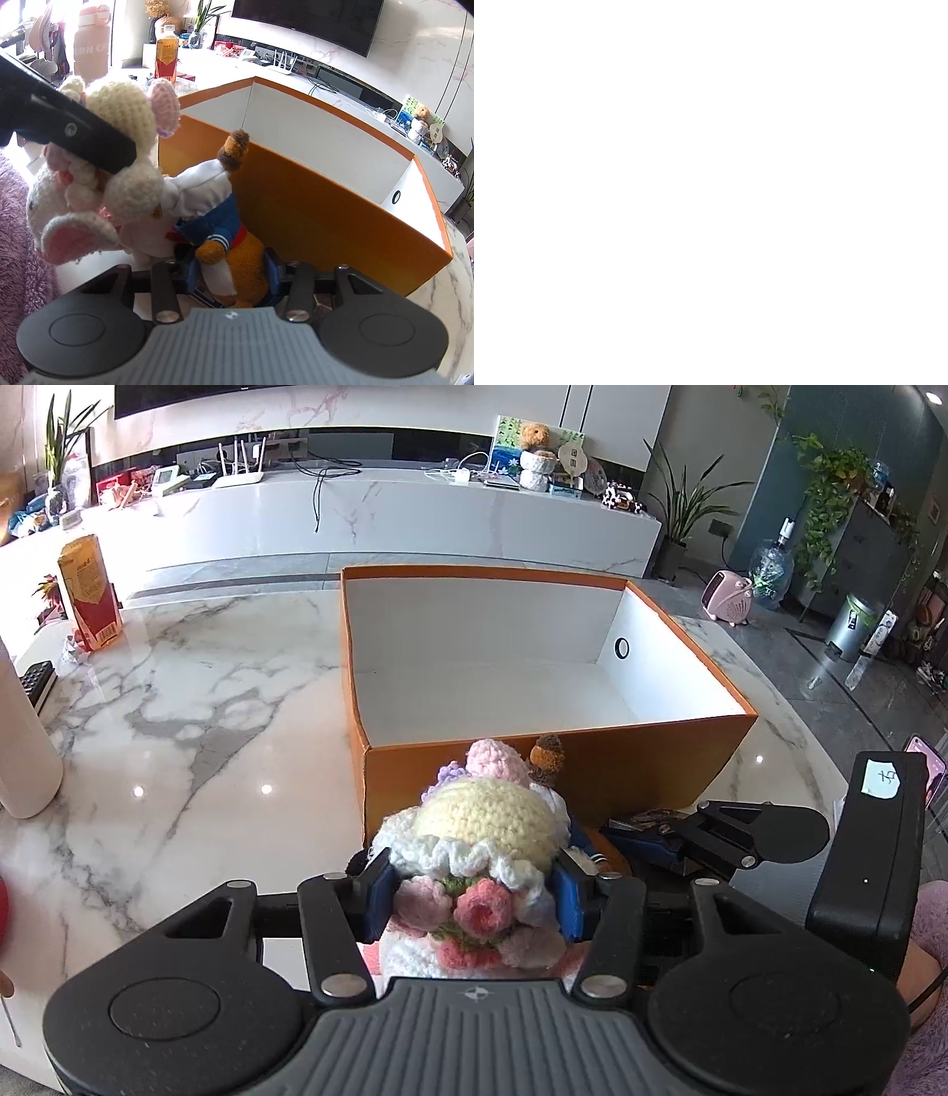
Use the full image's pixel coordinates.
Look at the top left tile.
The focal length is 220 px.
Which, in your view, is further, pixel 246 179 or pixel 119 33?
pixel 119 33

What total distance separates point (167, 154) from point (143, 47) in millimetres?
2773

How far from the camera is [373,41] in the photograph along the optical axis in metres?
1.059

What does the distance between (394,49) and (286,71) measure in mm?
890

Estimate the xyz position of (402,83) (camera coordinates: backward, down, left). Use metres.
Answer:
(-1.118, -0.863, -1.251)

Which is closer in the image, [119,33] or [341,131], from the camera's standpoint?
[341,131]

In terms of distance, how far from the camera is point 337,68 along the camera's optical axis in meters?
1.382

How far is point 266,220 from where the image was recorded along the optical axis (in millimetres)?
175

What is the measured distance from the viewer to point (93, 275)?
0.528 feet

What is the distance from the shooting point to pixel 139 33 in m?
1.887

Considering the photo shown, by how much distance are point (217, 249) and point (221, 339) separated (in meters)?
0.058

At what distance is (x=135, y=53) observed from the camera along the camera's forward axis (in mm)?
2066

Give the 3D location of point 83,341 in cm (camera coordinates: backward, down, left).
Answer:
(-4.0, 3.8, 4.0)

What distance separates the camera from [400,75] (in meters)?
1.089

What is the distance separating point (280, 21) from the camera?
130.5 cm

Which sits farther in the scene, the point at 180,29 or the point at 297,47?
the point at 180,29

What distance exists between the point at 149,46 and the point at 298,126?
2.627m
